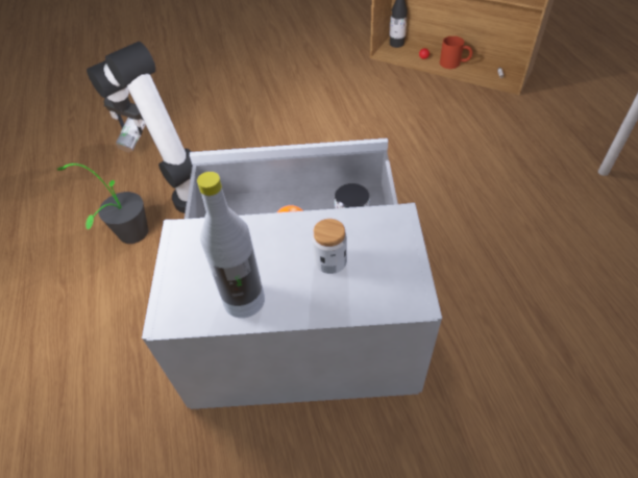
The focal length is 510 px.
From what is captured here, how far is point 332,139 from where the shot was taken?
5.499 ft

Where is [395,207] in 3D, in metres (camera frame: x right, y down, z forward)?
(0.157, -0.064, 1.043)

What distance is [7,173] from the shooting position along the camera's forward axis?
1.64 metres

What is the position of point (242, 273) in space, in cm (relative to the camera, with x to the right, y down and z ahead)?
(-12.0, 5.4, 80.0)

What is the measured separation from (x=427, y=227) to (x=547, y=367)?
46.9 cm

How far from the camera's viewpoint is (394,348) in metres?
0.94

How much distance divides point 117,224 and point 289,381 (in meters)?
0.65

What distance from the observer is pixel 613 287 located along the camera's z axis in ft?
4.15

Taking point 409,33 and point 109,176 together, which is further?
point 409,33

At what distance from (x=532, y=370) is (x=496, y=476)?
254 mm

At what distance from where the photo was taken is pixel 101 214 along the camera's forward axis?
1.36m

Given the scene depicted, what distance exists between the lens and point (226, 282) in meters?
0.81

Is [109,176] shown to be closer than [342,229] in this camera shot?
No

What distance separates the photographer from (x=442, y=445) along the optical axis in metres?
1.05

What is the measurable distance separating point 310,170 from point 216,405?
0.59m

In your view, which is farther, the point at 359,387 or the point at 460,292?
the point at 460,292

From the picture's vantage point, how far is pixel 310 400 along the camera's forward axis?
3.661ft
